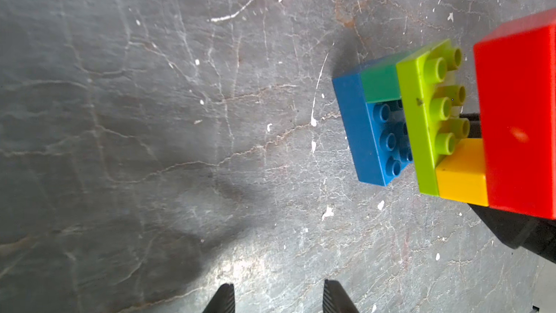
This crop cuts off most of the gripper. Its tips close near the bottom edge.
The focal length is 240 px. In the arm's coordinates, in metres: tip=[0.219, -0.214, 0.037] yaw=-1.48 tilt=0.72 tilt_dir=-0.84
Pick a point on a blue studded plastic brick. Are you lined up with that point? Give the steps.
Blue studded plastic brick: pixel (373, 122)
Going straight down, the gripper lands at: (247, 270)
Offset right in the image ≈ 0.064 m
Offset up in the image ≈ 0.067 m
Image right, in the arm's axes = (cos(yaw), sin(yaw)) = (cos(-1.48), sin(-1.48)) = (0.091, -0.996)
Image up, in the arm's axes = (-sin(yaw), cos(yaw)) = (0.996, 0.091)
Move = offset right × image right + offset up × image up = 0.064 × (0.091, -0.996) + 0.067 × (0.996, 0.091) = (0.073, -0.058) m
New position = tip + move = (0.219, -0.214) + (0.073, -0.058) = (0.292, -0.272) m
Length of the move = √(0.073² + (-0.058)²) = 0.093 m
Lined up (within 0.02 m)? 0.093 ≥ 0.02, so no
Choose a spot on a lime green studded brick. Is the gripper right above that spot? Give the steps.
Lime green studded brick: pixel (437, 129)
Going straight down, the gripper lands at: (247, 270)
Offset right in the image ≈ 0.070 m
Offset up in the image ≈ 0.062 m
Image right, in the arm's axes = (cos(yaw), sin(yaw)) = (cos(-1.48), sin(-1.48)) = (0.091, -0.996)
Image up, in the arm's axes = (-sin(yaw), cos(yaw)) = (0.996, 0.091)
Move = offset right × image right + offset up × image up = 0.070 × (0.091, -0.996) + 0.062 × (0.996, 0.091) = (0.068, -0.064) m
New position = tip + move = (0.219, -0.214) + (0.068, -0.064) = (0.287, -0.278) m
Length of the move = √(0.068² + (-0.064)²) = 0.093 m
Lined up (within 0.02 m)? 0.093 ≥ 0.02, so no
